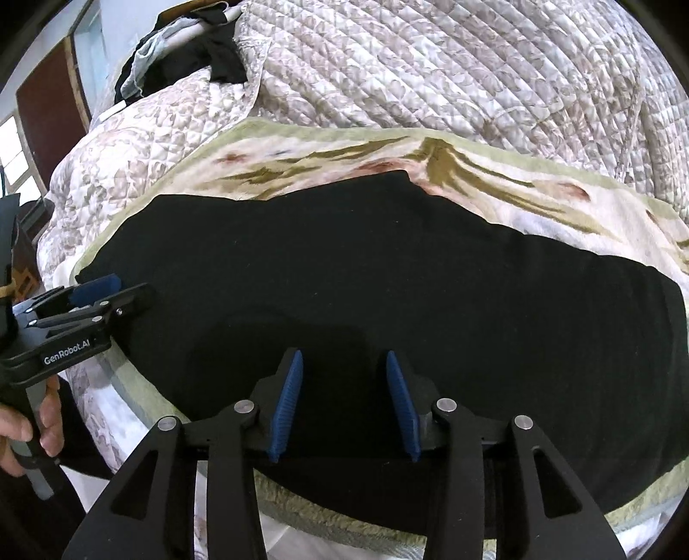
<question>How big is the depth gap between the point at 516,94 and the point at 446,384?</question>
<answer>Roughly 16.3 centimeters.</answer>
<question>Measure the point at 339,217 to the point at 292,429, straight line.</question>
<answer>14.6 centimeters</answer>
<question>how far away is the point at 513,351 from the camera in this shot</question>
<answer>11.2 centimeters from the camera.</answer>
